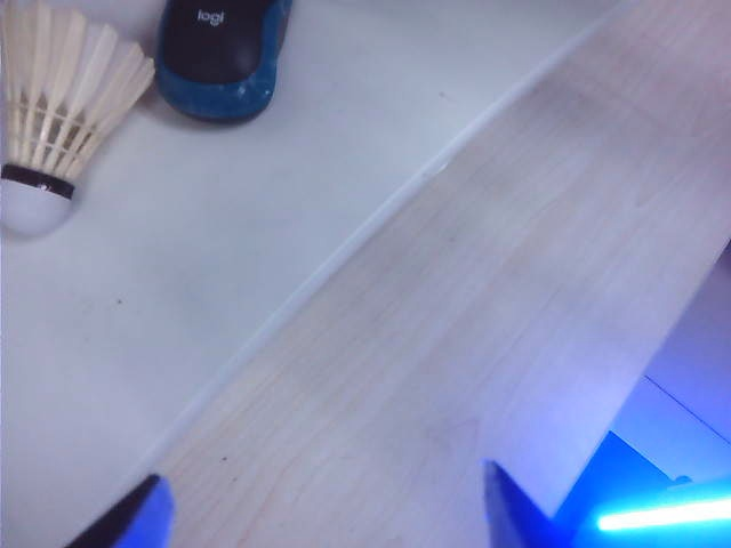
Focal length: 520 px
depth of the mouse located at (219, 46)
Answer:
8.9 inches
how far left-right is the mouse located at (219, 46) relative to the hand
Answer:
left: 2.4 inches
Vertical offset of the mouse located at (219, 46) w.r.t. gripper axis, gripper frame.
Answer:
up: 2.2 inches
